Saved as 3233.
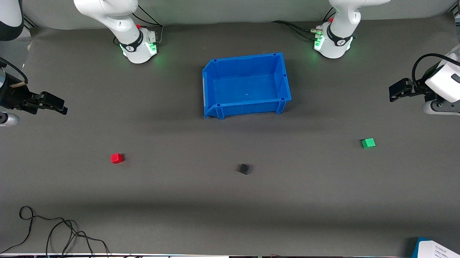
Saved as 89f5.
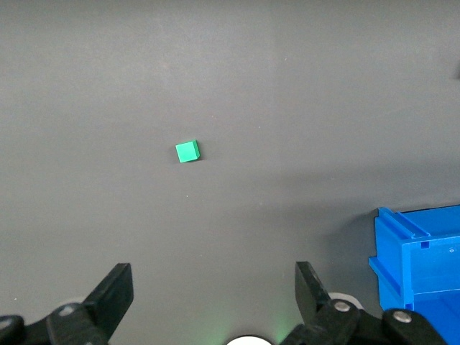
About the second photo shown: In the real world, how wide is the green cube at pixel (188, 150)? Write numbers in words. four centimetres
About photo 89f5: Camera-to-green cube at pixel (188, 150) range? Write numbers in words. fifty-five centimetres
